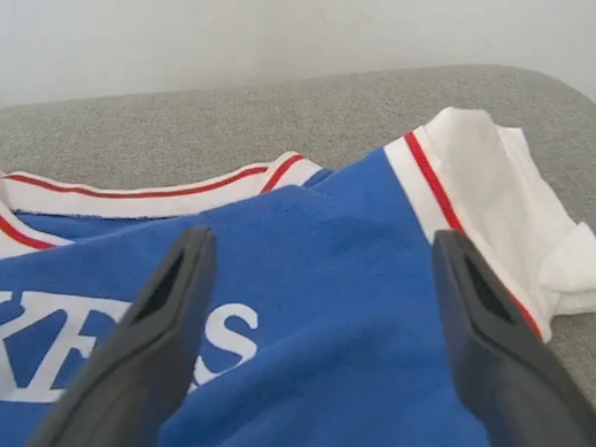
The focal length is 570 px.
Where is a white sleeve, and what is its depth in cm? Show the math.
Position in the image: (473, 184)
Edge pixels: (430, 122), (565, 312)
Size in the image = √((565 - 430)² + (312 - 122)²) = 233 px
Real size ≈ 9.5 cm
Distance from the camera = focal length · real size / size in the image = 570 · 9.5 / 233 = 23.2 cm
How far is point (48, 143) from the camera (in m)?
0.324
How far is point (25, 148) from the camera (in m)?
0.317
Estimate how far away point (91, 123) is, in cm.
34.4
